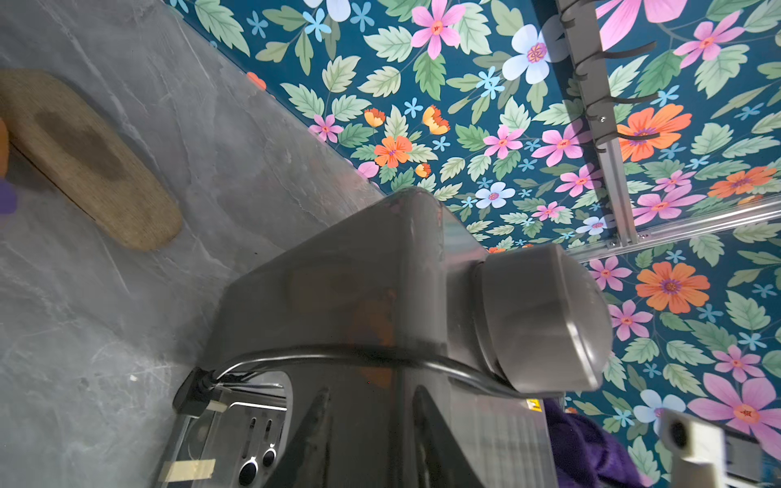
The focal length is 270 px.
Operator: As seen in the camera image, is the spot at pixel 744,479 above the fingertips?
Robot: no
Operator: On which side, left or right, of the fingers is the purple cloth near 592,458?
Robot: right
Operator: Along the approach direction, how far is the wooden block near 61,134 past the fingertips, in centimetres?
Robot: 17.5
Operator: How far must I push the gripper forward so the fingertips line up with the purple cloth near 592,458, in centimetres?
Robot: 6.3
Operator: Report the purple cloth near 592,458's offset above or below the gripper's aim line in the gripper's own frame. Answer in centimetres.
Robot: 15.9 down
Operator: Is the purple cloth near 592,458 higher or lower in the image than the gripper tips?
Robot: lower
